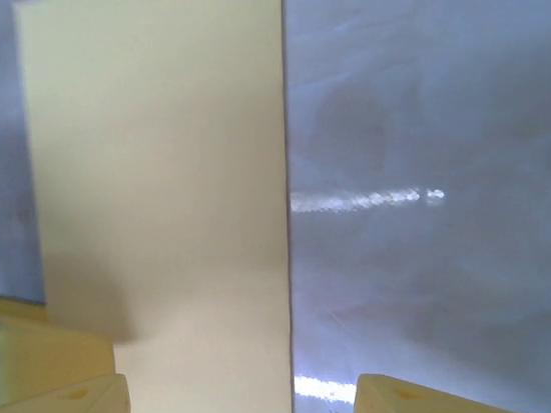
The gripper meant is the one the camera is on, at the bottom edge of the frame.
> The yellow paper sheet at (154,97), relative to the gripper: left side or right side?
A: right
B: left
B
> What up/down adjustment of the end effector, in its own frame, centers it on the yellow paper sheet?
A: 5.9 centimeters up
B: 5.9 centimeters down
A
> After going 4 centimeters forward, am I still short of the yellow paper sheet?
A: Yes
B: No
A
